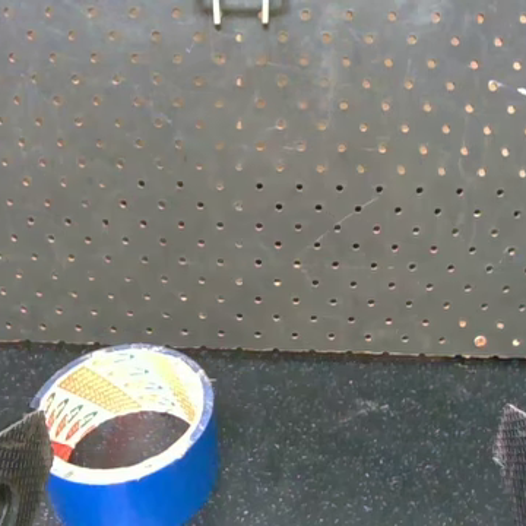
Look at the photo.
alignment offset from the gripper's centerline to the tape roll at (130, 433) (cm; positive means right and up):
(-8.6, -14.4)
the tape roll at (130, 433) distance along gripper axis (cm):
12.5
